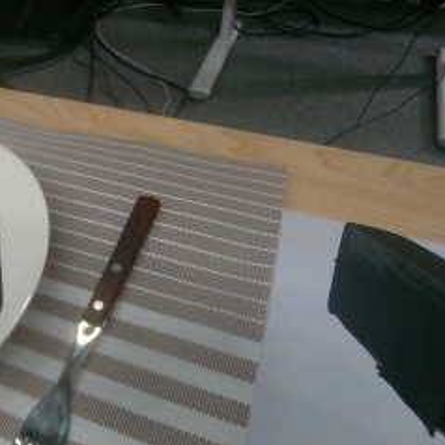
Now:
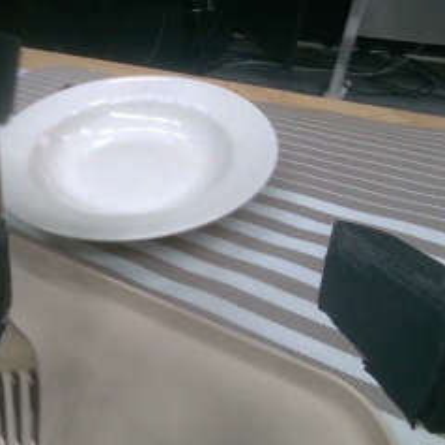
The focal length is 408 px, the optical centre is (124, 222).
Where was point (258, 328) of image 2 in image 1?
out of view
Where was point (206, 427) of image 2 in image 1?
out of view
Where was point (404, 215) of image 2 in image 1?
[198, 313]
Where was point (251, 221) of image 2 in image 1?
[25, 345]
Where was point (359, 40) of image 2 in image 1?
out of view
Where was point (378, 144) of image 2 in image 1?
[189, 199]
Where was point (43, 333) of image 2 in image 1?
out of view
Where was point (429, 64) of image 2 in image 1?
out of view
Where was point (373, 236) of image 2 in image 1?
on the gripper
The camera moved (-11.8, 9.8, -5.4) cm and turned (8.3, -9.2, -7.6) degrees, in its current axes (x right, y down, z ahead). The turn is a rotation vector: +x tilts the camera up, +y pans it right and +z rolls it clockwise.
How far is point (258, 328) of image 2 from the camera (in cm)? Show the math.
In image 1: out of view, so can't triangulate
Depth ≈ 22.0 cm
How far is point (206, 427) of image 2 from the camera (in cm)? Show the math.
In image 1: out of view, so can't triangulate
Depth ≈ 18.5 cm
